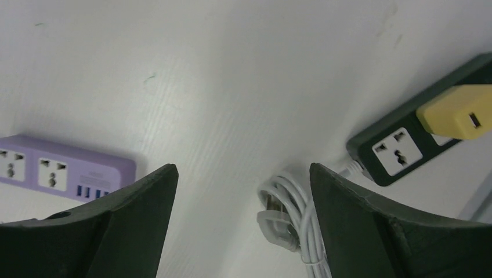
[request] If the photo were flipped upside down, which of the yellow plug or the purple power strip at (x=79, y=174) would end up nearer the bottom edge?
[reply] The yellow plug
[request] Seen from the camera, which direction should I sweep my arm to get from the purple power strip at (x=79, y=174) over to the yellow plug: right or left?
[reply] Right
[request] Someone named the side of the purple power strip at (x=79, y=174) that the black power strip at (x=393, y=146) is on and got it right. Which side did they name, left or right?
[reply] Right
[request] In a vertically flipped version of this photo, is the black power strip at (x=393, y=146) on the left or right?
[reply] Right
